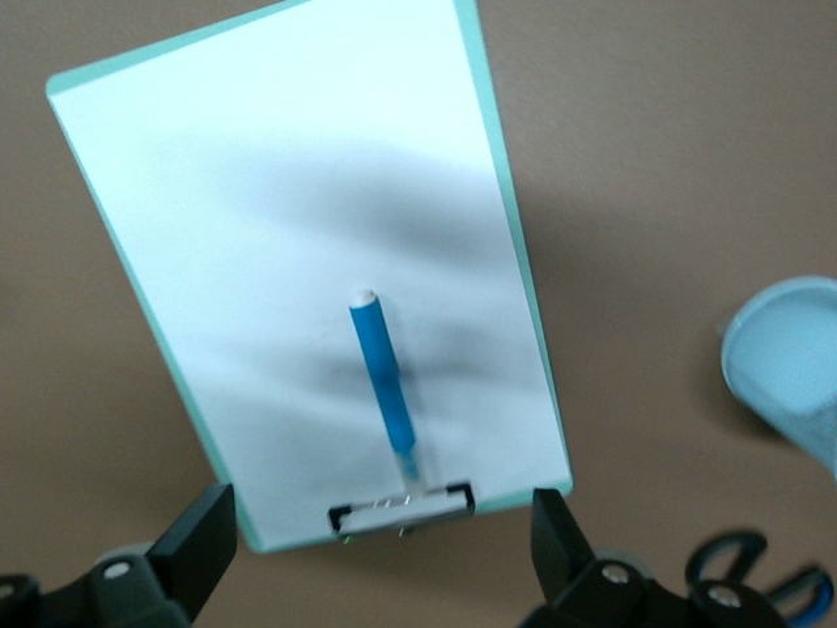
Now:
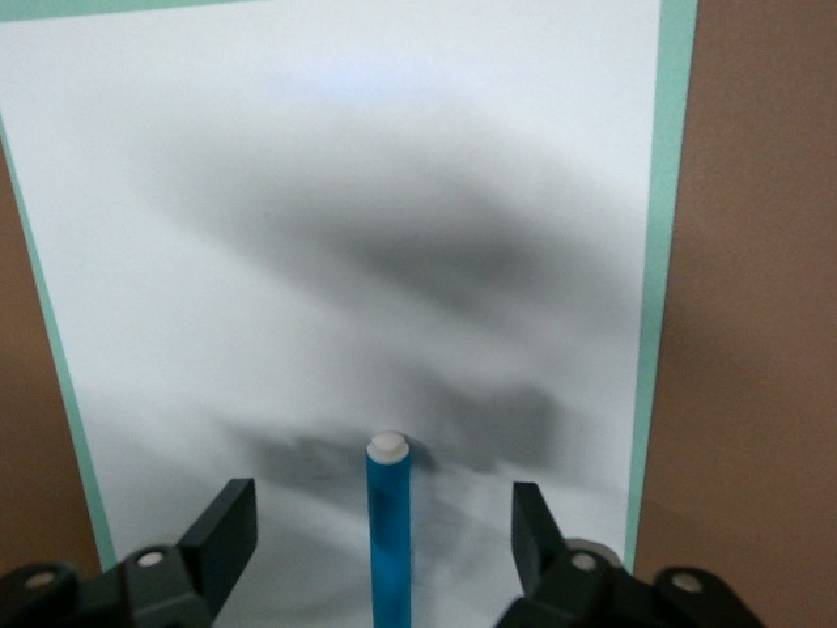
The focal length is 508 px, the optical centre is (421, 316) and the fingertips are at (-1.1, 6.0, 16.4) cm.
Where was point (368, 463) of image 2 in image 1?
[351, 312]
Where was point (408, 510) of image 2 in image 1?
[385, 328]
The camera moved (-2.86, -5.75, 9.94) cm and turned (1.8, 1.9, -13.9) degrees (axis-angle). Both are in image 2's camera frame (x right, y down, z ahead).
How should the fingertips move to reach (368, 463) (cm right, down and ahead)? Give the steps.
Match in image 1: (351, 312)
Lens distortion: small
Without the rotation = (351, 312) rotated by (-1.8, -1.9, 13.9) degrees = (335, 309)
Parallax in y = 309 - 463 = -154 px
Pixels from centre = 309 - 316 = -7 px
Depth = (focal length * move down - pixels from centre * move ahead) / parallax = (508 * (-5.75) - (-7) * 9.94) / (-154) = (-2921 - (-69.58)) / (-154) = -2851.42 / (-154) = 18.5 cm
Right of the camera = (x - centre x) * depth / focal length = (368 - 421) * 18.5 / 508 = -1.9 cm
Down from the camera = (y - centre y) * depth / focal length = (463 - 316) * 18.5 / 508 = 5.4 cm
From the fingertips = (right, down, depth) - fingertips = (-1.9, 5.4, 18.5) - (-1.1, 6.0, 16.4) = (-0.8, -0.6, 2.1) cm
Between the fingers? no
